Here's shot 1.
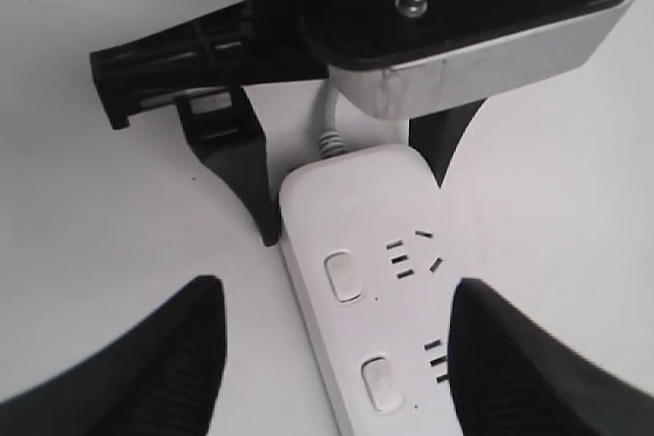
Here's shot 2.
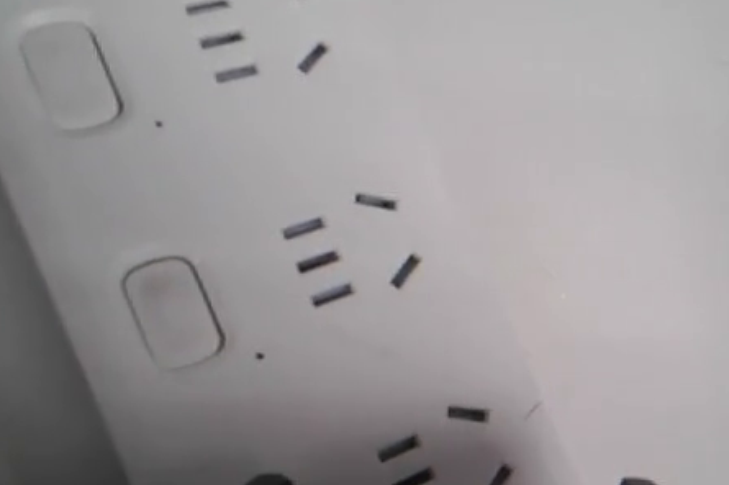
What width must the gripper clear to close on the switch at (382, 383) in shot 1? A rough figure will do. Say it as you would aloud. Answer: One centimetre.
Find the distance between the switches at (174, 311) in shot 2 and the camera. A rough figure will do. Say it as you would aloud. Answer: Thirteen centimetres.
